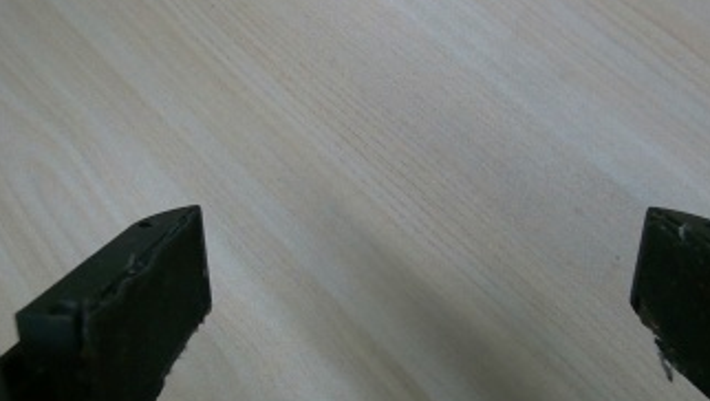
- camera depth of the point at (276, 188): 154 mm
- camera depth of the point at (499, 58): 150 mm
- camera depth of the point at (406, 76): 154 mm
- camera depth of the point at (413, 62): 155 mm
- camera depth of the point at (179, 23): 174 mm
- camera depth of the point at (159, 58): 173 mm
